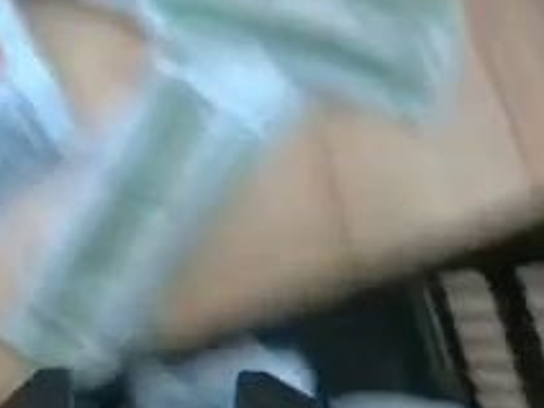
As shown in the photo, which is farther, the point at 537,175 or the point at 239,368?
the point at 537,175

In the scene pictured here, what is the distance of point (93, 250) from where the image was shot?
20.3 cm

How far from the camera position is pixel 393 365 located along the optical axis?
0.778ft

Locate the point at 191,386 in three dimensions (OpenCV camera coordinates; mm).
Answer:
(-21, 46, 208)

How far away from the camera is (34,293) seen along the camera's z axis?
19.6cm

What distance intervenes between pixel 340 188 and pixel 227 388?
0.212ft

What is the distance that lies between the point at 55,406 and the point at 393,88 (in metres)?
0.179

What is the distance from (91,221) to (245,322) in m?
0.049

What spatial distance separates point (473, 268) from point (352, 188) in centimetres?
3.7

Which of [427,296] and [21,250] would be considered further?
[427,296]

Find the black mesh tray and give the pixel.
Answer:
(537, 399)

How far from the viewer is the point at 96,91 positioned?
8.24 inches

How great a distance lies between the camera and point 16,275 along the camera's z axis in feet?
0.638

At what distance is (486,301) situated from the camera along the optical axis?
23.2 cm

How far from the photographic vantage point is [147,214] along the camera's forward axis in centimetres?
21.0

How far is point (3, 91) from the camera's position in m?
0.197

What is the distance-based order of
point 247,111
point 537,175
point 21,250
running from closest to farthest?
point 21,250 < point 247,111 < point 537,175

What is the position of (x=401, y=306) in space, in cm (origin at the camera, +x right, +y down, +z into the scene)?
(3.4, 2.9, 24.1)
